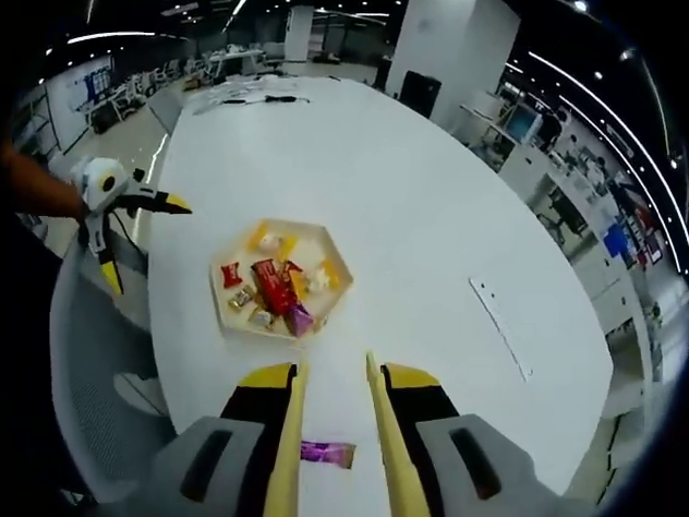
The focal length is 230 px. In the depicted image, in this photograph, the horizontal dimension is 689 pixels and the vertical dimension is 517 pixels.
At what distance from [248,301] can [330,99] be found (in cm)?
104.8

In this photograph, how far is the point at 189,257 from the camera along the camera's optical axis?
1.136 feet

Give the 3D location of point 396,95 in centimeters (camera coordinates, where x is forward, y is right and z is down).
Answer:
(242.0, 68.6, -214.4)

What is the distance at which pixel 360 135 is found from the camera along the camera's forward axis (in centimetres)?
70.4

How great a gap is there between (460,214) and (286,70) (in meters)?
5.643

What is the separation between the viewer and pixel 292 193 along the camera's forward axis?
47.8 cm

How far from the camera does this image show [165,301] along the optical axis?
29.3 centimetres

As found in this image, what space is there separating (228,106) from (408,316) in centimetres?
109.2

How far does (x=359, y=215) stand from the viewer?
0.471 meters

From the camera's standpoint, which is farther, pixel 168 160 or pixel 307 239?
pixel 168 160

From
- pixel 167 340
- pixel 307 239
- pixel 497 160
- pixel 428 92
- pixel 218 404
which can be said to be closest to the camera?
pixel 218 404

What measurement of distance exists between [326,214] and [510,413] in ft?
1.780

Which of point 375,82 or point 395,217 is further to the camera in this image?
point 375,82

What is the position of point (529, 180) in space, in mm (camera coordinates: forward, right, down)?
(1516, 1693, -728)

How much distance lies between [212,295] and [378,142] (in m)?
0.670

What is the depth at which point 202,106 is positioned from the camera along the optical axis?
762 millimetres

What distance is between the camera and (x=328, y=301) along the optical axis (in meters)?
0.337

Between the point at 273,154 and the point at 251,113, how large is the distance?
38.1 cm

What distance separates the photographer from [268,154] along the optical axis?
21.94 inches

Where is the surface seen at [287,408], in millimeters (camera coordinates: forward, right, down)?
(67, -20, 52)

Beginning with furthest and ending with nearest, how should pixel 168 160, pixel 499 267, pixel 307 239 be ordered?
pixel 168 160
pixel 499 267
pixel 307 239

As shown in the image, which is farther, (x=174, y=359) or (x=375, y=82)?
(x=375, y=82)

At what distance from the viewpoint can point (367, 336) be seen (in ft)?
1.077
